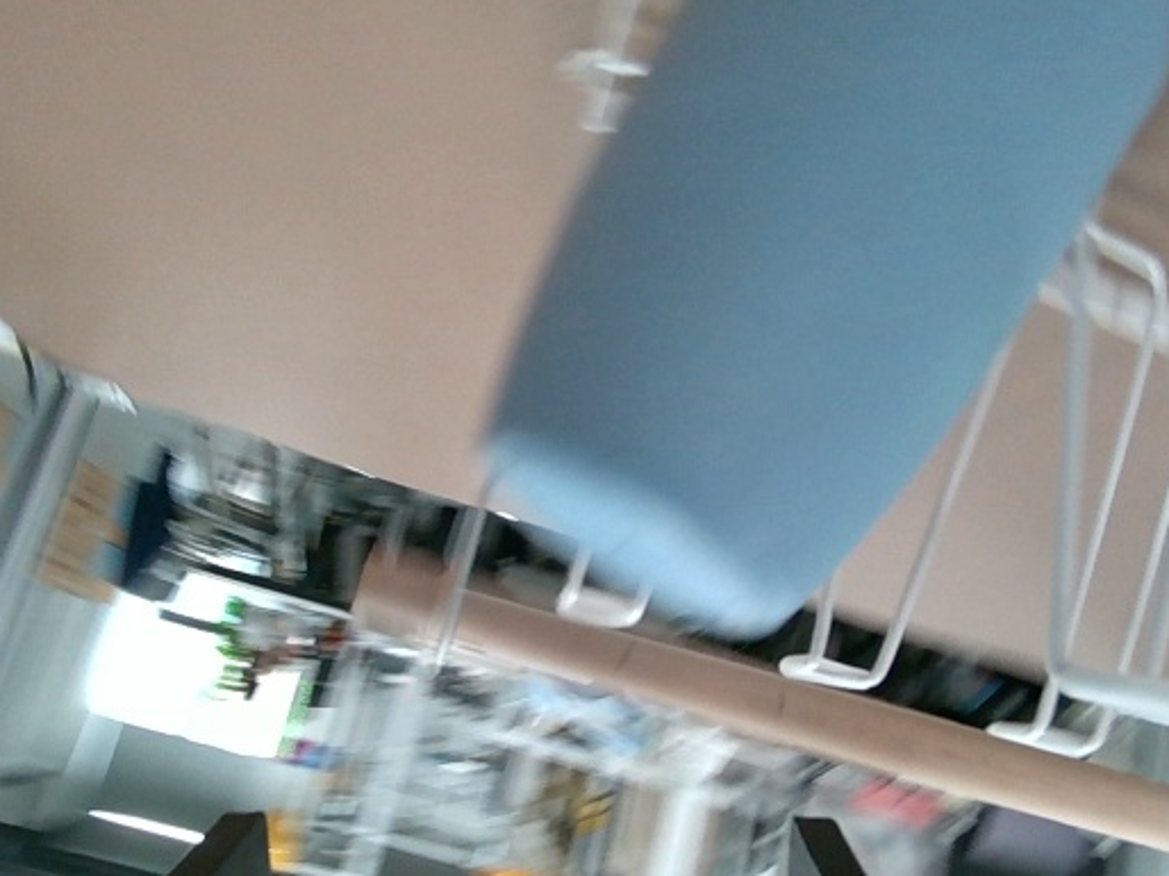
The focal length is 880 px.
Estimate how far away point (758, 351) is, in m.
0.137
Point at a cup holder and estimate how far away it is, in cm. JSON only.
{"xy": [1124, 699], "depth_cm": 14.7}
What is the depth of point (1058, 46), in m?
0.144
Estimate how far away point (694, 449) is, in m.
0.139
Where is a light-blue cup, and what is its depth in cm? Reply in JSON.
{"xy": [831, 276], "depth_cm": 13.7}
